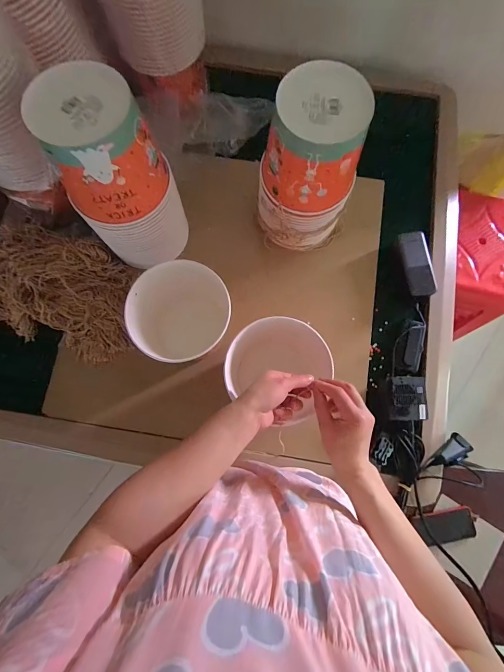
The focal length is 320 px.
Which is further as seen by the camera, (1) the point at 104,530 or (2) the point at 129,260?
(2) the point at 129,260

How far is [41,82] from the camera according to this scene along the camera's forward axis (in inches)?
14.73

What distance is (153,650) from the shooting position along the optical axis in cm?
20.3

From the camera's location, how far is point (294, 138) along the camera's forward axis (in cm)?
42.7

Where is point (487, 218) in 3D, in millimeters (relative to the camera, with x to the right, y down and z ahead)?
(629, -316, 858)

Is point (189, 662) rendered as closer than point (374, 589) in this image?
Yes

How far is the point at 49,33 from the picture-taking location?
45.6 centimetres

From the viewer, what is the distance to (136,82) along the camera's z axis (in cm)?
58.7

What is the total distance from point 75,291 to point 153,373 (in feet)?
0.669

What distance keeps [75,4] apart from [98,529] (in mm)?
707

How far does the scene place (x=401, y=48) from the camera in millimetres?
712

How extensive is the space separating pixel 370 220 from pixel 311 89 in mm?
296

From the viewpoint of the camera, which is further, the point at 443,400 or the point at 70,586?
the point at 443,400

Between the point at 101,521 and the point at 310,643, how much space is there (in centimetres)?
22.8

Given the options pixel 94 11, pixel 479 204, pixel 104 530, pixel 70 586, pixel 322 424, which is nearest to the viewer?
pixel 70 586

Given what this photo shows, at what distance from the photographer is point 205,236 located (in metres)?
0.810

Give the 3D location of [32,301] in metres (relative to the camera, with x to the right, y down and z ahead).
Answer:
(-0.385, -0.060, 0.563)

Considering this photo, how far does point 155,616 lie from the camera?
8.81 inches

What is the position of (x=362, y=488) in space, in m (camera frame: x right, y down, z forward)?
(0.135, 0.187, 0.394)

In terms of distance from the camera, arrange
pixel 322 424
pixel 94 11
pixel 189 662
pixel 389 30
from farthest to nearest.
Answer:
1. pixel 389 30
2. pixel 94 11
3. pixel 322 424
4. pixel 189 662

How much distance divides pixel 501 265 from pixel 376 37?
62.4 cm

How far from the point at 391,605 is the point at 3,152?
71.2cm

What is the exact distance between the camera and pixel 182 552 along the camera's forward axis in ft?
0.894
